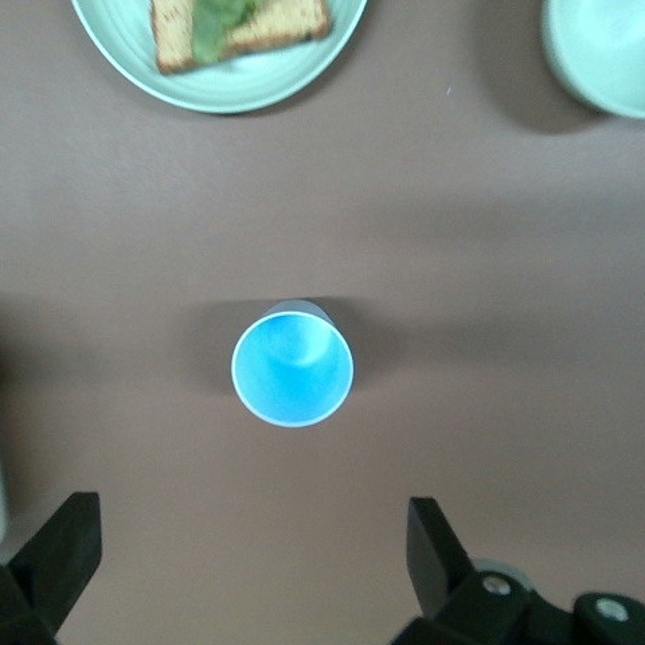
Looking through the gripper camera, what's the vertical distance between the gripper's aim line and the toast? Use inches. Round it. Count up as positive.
+10
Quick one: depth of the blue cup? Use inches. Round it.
16
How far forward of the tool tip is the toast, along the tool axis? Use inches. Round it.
7
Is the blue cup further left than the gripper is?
no
